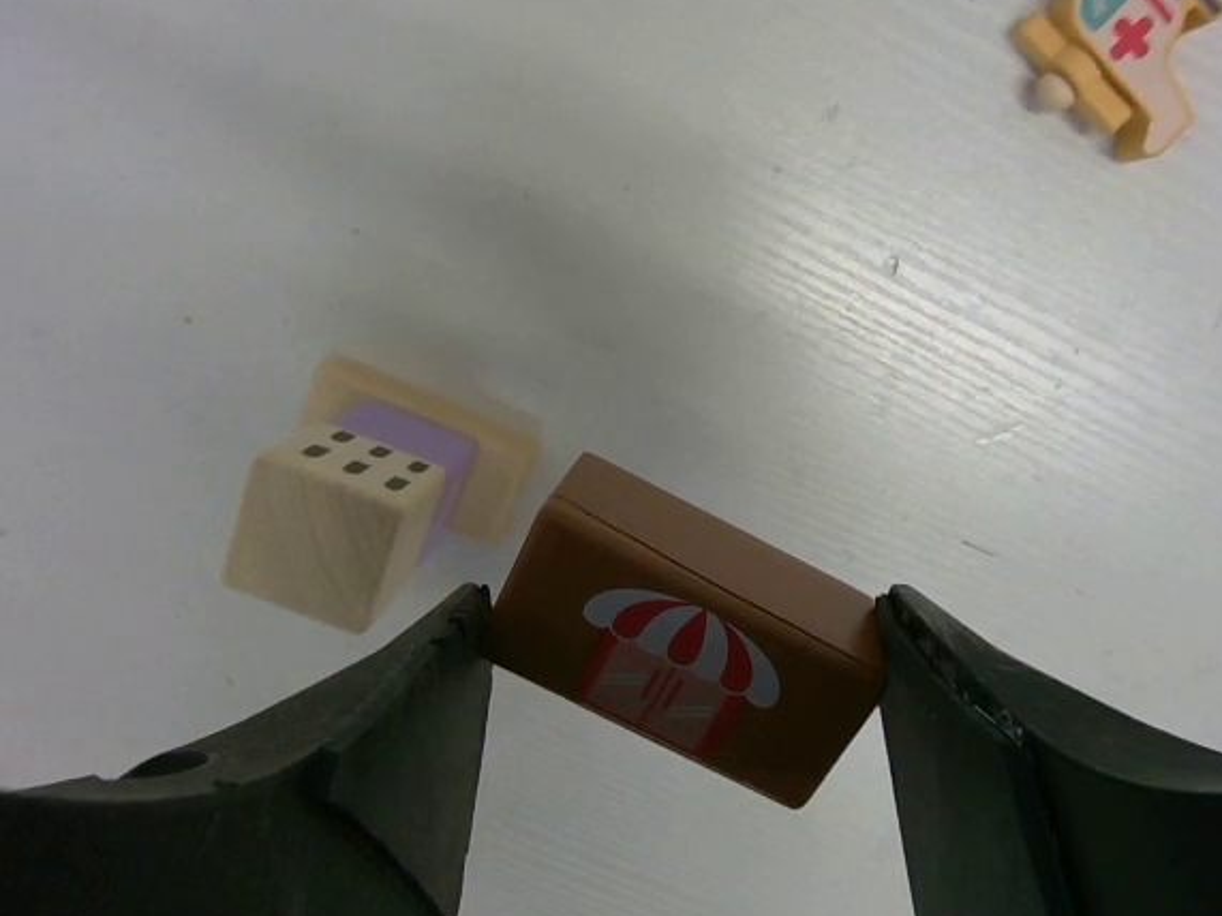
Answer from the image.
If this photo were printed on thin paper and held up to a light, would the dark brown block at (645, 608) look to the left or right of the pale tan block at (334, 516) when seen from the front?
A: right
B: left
A

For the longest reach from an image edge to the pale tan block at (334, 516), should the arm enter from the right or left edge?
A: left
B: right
B

